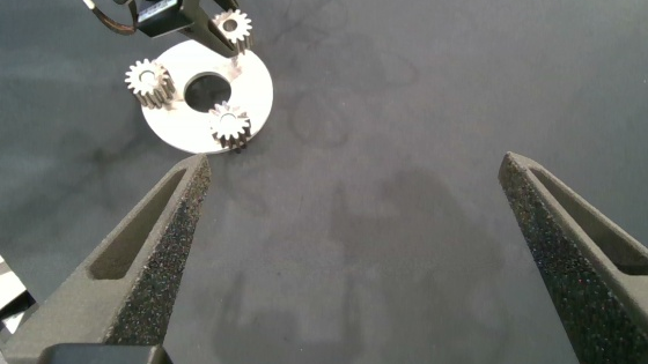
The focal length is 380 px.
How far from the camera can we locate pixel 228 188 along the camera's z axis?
0.378m

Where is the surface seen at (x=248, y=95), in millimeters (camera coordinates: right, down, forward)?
(-82, -94, 404)

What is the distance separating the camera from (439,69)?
0.445 meters

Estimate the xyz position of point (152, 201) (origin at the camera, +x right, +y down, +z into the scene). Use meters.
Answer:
(-0.047, 0.005, 0.102)

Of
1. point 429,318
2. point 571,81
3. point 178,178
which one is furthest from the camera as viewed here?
point 571,81

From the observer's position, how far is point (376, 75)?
0.435m

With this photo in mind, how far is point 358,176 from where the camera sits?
0.396m

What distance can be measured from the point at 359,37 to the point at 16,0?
0.394 meters

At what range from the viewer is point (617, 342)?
74 mm

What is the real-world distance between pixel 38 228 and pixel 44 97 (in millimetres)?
141

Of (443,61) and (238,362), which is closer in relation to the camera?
(238,362)

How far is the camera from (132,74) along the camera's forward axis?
1.238 feet

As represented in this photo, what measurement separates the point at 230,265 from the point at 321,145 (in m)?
0.153

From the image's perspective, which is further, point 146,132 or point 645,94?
point 645,94

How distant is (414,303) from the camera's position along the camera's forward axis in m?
0.363

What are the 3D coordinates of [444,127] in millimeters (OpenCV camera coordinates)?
(135, -61, 423)

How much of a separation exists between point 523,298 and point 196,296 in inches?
12.53

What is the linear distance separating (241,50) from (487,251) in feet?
1.059

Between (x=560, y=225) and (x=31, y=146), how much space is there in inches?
17.83

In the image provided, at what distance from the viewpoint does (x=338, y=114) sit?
415 mm

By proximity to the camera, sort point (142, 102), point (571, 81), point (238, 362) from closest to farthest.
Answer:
point (238, 362), point (142, 102), point (571, 81)

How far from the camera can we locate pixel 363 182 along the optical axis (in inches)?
15.53

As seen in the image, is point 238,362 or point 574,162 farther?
point 574,162
